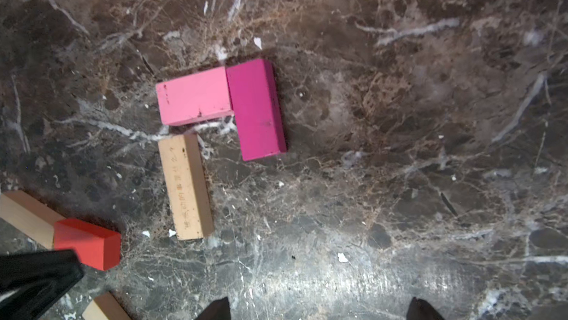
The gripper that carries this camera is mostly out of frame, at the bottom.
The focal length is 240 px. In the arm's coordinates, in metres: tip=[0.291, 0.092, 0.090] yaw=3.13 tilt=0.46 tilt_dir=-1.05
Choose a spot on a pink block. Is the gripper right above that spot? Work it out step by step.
Pink block: at (193, 97)
Where the gripper would land: (344, 242)
Offset right in the picture ≈ -0.108 m
Offset up in the picture ≈ 0.098 m
Picture right, in the arm's axes = (cos(yaw), sin(yaw)) = (cos(3.13), sin(3.13)) = (-1.000, 0.012)
Picture up, in the arm's axes = (-sin(yaw), cos(yaw)) = (-0.012, -1.000)
Move = offset right × picture right + offset up × picture up = -0.108 × (-1.000, 0.012) + 0.098 × (-0.012, -1.000) = (0.107, -0.099) m
Target = tip + move = (0.291, 0.092) + (0.107, -0.099) = (0.398, -0.007) m
Distance to move = √(0.107² + (-0.099)²) = 0.146 m
Lined up (within 0.02 m)? 0.146 ≥ 0.02, so no
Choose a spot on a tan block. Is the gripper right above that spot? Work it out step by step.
Tan block: at (179, 149)
Where the gripper would land: (344, 242)
Offset right in the picture ≈ -0.124 m
Offset up in the picture ≈ 0.063 m
Picture right, in the arm's axes = (cos(yaw), sin(yaw)) = (cos(3.13), sin(3.13)) = (-1.000, 0.012)
Picture up, in the arm's axes = (-sin(yaw), cos(yaw)) = (-0.012, -1.000)
Move = offset right × picture right + offset up × picture up = -0.124 × (-1.000, 0.012) + 0.063 × (-0.012, -1.000) = (0.123, -0.064) m
Target = tip + move = (0.291, 0.092) + (0.123, -0.064) = (0.414, 0.028) m
Distance to move = √(0.123² + (-0.064)²) = 0.139 m
Lined up (within 0.02 m)? 0.139 ≥ 0.02, so no
